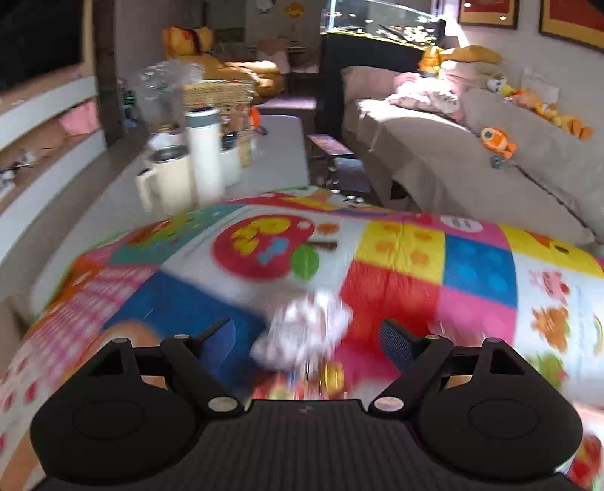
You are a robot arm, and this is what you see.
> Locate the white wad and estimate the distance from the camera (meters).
[306, 332], 0.21 m
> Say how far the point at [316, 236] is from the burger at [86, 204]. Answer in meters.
no burger visible
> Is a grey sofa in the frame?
yes
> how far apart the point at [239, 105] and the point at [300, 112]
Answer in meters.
2.21
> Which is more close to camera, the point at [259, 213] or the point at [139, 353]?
point at [139, 353]
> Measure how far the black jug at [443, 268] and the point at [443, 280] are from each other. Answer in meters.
not in this picture
